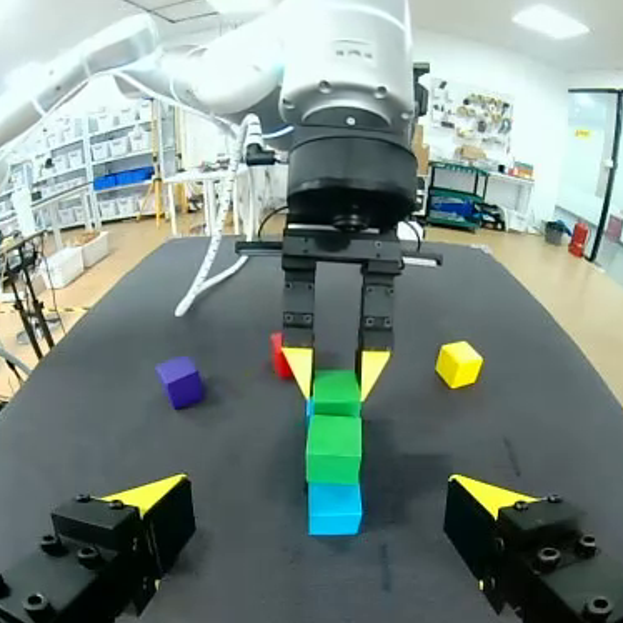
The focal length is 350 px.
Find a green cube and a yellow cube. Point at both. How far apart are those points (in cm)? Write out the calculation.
Green cube: pixel (333, 440), depth ≈ 19.0 cm
Yellow cube: pixel (460, 362), depth ≈ 30.5 cm
Gap in the image plane ≈ 12.2 cm
Depth gap = 30.5 - 19.0 = 11.5 cm
Distance = sqrt(gap in the image plane^2 + depth gap^2) = sqrt(12.2^2 + 11.5^2) = 16.8 cm
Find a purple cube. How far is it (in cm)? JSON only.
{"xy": [179, 373], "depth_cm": 27.3}
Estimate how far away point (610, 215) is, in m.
3.079
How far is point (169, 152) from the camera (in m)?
3.395
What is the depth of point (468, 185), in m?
3.753
